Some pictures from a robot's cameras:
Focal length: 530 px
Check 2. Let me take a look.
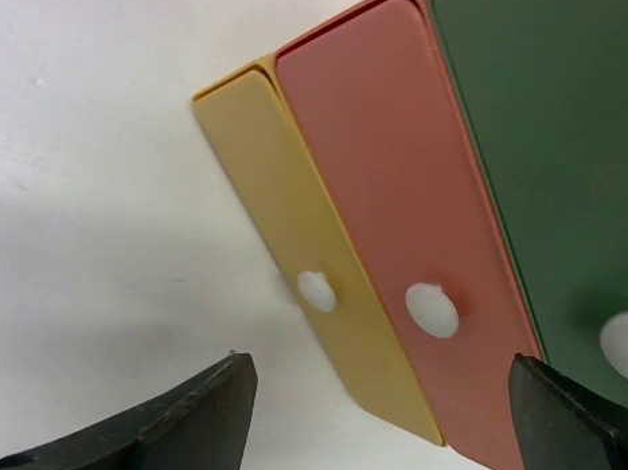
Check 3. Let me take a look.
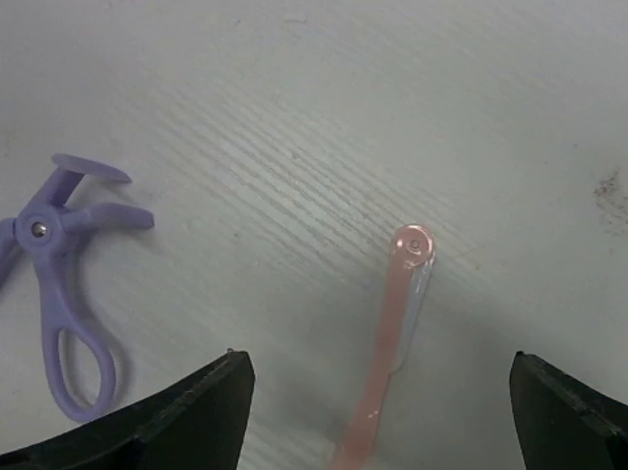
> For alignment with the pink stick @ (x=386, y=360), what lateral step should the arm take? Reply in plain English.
It comes to 0.1 inches to the right.
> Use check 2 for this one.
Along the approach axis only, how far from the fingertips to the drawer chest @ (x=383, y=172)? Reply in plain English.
1.9 inches along the approach axis.
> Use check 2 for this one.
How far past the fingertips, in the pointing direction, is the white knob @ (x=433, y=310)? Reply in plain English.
1.1 inches more.
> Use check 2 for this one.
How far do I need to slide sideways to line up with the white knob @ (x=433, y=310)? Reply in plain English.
Around 0.7 inches to the right.
